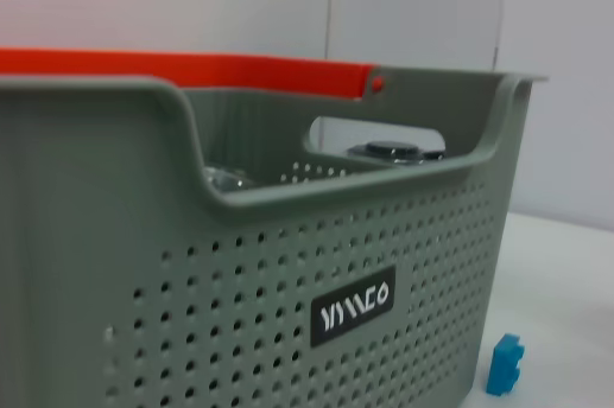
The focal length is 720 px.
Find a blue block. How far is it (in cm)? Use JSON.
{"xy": [504, 362], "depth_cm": 45.0}
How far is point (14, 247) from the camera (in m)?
0.190
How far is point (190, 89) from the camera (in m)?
0.521
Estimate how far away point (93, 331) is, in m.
0.213
